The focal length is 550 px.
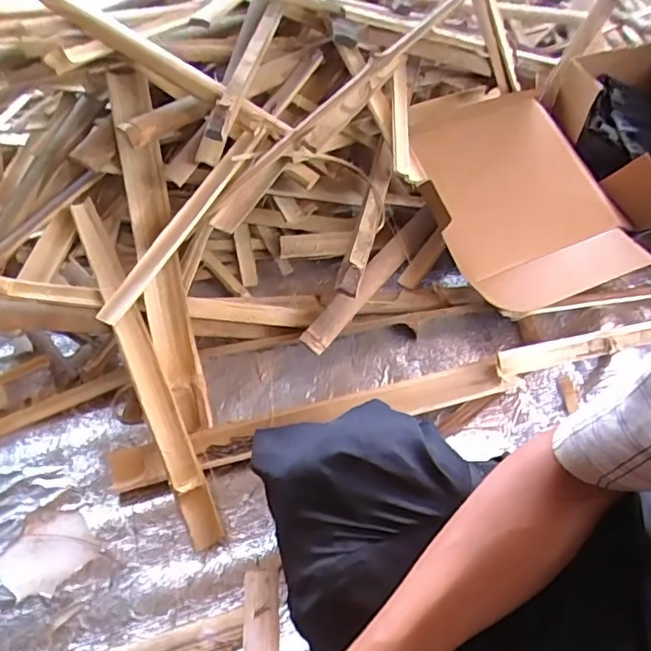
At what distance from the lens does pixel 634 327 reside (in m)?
0.70

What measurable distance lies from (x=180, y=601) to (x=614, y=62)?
1045mm

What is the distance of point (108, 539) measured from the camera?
2.066ft

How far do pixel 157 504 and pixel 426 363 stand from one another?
0.38 meters

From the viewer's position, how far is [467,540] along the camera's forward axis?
402mm

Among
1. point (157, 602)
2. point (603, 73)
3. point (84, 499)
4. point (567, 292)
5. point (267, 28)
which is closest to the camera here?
point (157, 602)

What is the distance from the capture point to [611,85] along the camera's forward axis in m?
0.92

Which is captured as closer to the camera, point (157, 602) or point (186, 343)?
point (157, 602)

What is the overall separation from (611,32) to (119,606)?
137.3cm

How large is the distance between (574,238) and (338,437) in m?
0.50

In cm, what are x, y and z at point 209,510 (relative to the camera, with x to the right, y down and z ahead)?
(-13.2, 21.0, 62.8)

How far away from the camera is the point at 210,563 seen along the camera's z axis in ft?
1.99

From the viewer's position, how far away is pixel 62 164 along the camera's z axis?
0.86 meters

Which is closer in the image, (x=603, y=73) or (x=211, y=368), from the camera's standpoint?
(x=211, y=368)

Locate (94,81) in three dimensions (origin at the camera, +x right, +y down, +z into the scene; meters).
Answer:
(-0.340, -0.359, 0.812)

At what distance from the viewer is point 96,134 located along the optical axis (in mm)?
752

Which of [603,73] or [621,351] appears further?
[603,73]

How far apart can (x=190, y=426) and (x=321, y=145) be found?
406 millimetres

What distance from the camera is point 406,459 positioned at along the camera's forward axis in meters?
0.49

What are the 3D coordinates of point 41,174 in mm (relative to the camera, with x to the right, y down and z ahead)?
(-443, -235, 863)

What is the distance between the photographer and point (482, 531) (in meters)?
0.40

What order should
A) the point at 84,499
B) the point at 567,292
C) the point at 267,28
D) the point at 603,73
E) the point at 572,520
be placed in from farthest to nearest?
the point at 603,73 > the point at 267,28 > the point at 567,292 > the point at 84,499 > the point at 572,520

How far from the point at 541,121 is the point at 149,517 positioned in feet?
2.54
